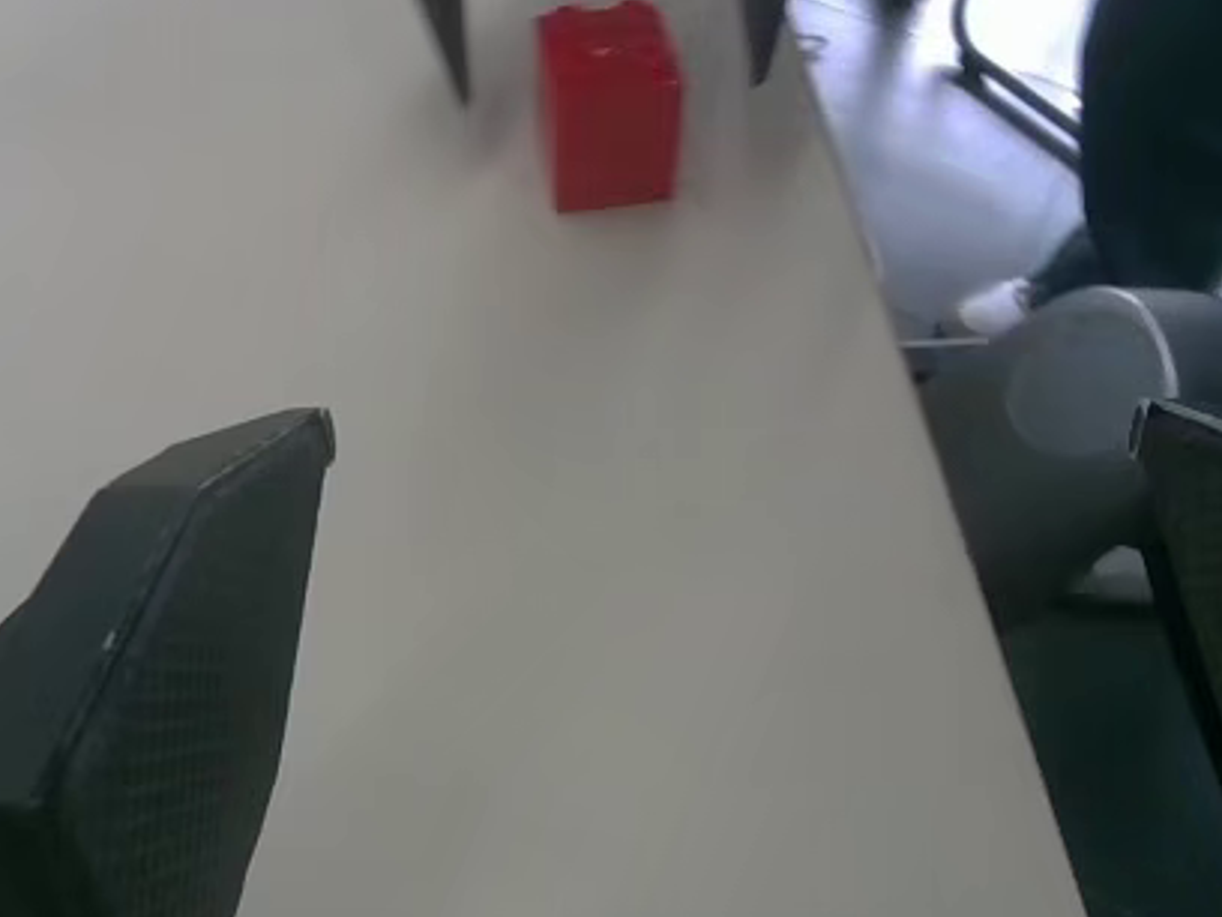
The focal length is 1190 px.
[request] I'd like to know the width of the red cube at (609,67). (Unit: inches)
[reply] 1.3
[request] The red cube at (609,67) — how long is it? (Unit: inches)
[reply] 1.9
